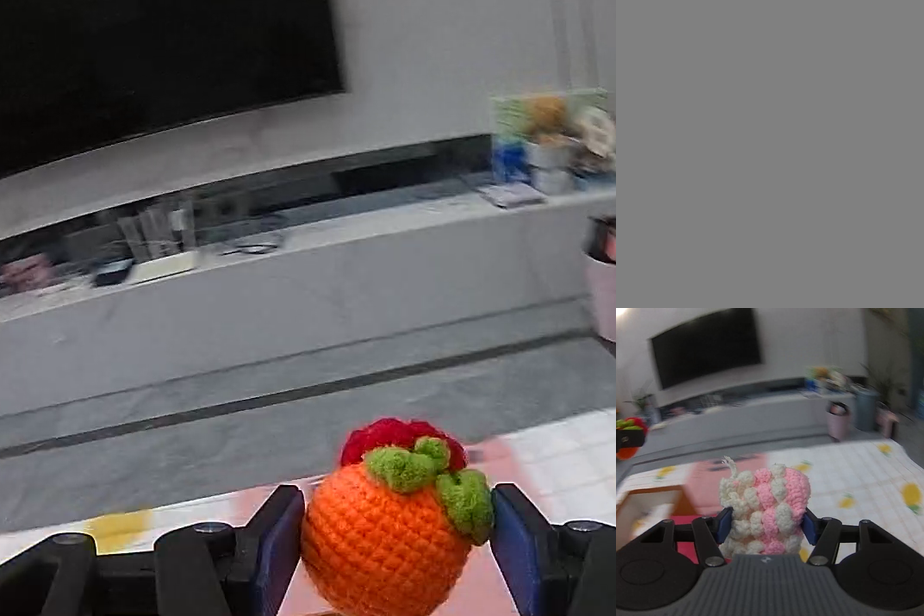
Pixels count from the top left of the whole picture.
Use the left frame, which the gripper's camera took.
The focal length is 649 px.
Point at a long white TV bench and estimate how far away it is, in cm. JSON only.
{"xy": [229, 306], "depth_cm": 166.9}
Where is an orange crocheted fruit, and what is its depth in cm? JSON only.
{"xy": [389, 548], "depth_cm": 12.0}
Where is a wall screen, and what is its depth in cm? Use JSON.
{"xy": [134, 23], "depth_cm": 142.9}
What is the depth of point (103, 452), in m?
1.456
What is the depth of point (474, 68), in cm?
174.3
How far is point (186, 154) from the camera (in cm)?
169.5
